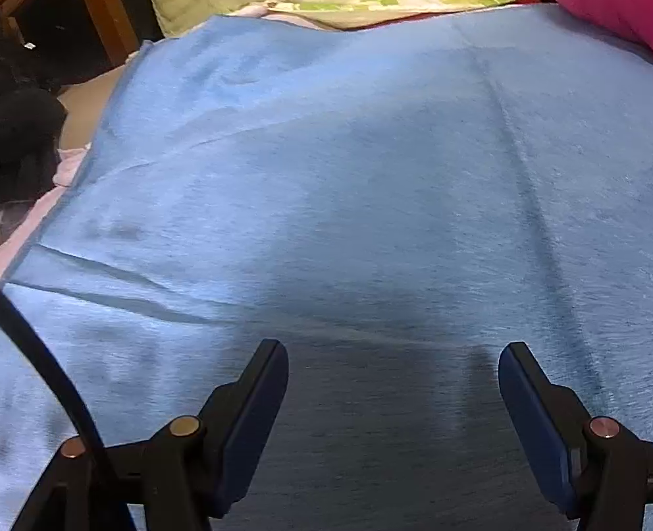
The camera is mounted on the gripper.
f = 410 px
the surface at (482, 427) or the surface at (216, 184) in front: The surface at (482, 427).
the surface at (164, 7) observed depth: 80.1 cm.
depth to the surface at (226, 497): 7.2 cm.
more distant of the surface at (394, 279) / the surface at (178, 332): The surface at (178, 332).
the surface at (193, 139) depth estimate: 39.8 cm.
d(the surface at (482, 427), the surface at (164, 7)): 107.4 cm.
